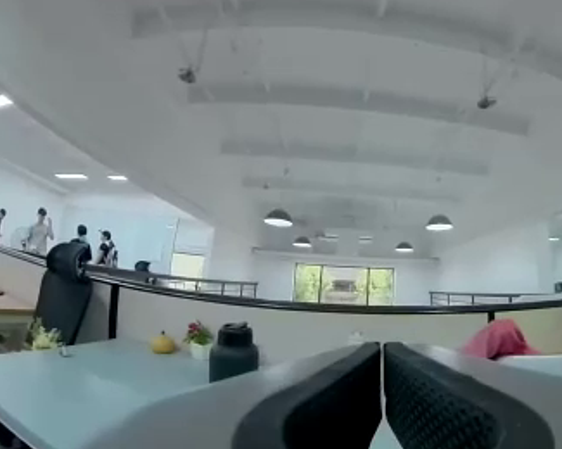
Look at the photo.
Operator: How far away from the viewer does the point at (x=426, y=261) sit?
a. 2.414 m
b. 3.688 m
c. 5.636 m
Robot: c.
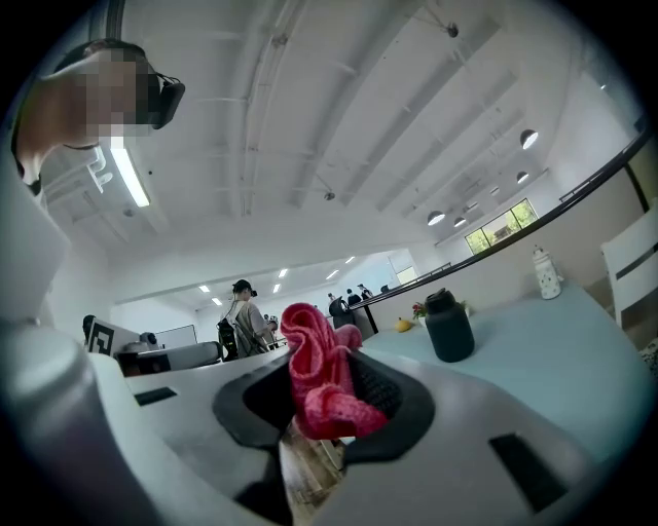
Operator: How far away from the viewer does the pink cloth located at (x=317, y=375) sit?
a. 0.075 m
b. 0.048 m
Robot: a.
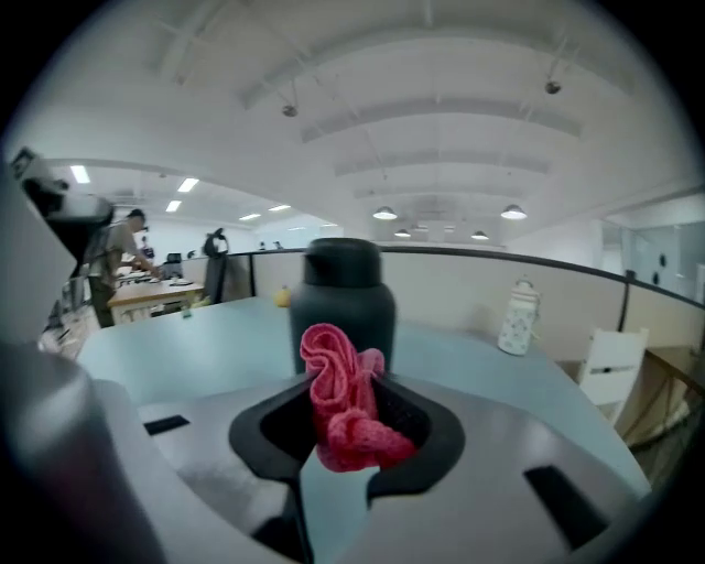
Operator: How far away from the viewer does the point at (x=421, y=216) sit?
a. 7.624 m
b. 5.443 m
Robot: b.
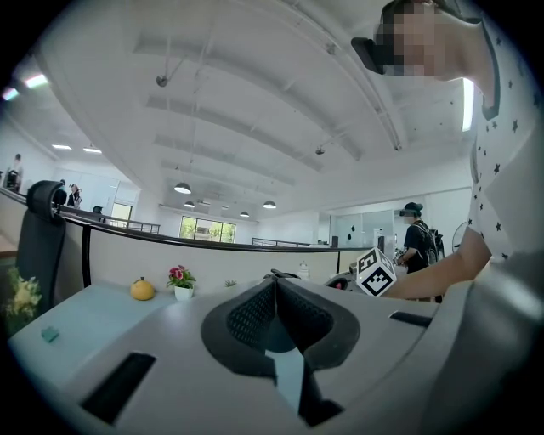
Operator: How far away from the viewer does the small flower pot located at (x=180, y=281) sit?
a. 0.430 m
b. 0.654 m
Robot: a.
